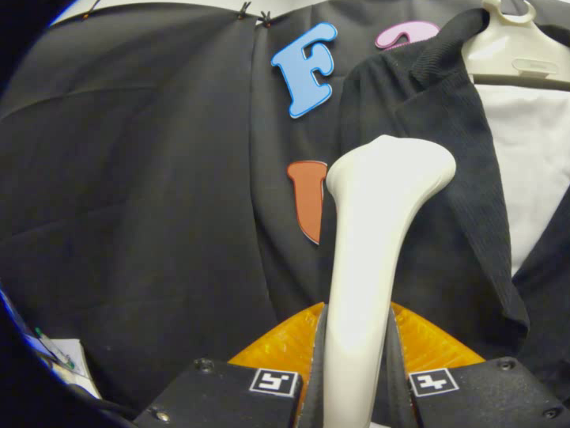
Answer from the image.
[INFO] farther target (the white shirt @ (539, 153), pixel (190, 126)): pixel (190, 126)
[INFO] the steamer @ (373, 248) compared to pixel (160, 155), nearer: steamer @ (373, 248)
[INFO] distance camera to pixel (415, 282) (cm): 19.0
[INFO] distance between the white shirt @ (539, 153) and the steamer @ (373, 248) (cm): 16.8
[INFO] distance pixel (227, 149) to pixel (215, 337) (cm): 75.2
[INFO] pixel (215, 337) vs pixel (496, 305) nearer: pixel (496, 305)
